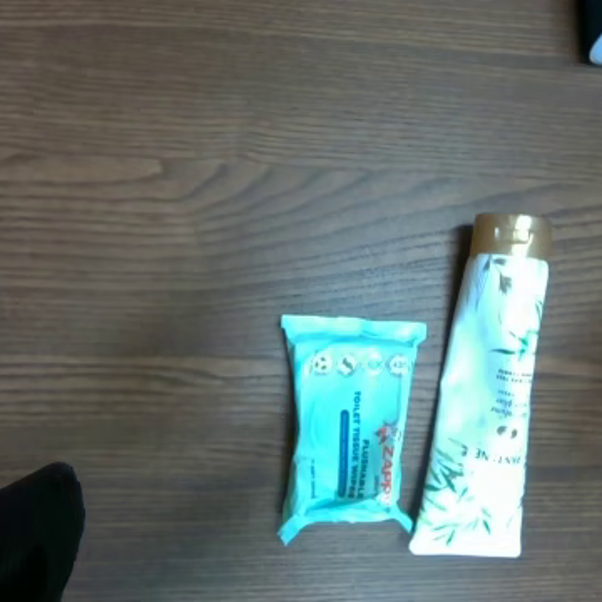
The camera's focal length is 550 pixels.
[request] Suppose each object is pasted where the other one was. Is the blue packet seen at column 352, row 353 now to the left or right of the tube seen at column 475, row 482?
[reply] right
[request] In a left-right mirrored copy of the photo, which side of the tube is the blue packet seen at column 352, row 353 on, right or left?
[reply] right
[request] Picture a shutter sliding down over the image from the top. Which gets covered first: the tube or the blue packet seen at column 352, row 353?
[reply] the blue packet
